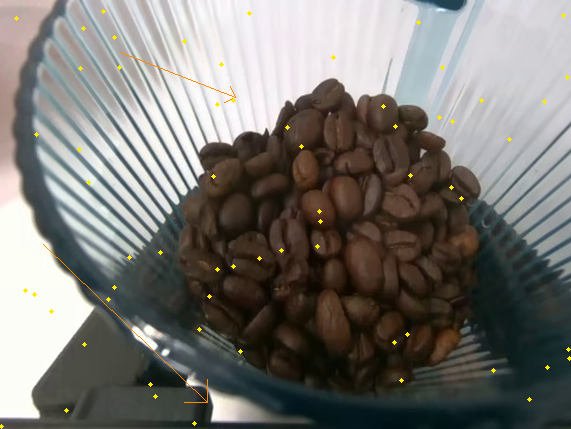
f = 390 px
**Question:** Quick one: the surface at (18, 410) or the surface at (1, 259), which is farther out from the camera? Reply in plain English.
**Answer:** That would be the surface at (1, 259).

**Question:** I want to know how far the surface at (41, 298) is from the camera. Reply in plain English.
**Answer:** I'd say 14.4 cm.

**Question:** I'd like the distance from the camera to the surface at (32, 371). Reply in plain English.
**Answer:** Somewhere near 13.1 cm.

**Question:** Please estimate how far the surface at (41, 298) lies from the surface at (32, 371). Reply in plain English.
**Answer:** It's about 2.6 cm.

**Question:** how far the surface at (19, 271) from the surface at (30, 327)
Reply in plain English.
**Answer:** roughly 2.4 cm

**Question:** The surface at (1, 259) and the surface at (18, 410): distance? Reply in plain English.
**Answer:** About 5.9 cm.

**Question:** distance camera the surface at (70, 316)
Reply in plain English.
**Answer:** It's 14.0 cm away.

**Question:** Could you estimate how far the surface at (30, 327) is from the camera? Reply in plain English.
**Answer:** The surface at (30, 327) sits about 13.9 cm away.

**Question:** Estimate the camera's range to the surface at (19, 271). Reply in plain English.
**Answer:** 15.0 cm or so.

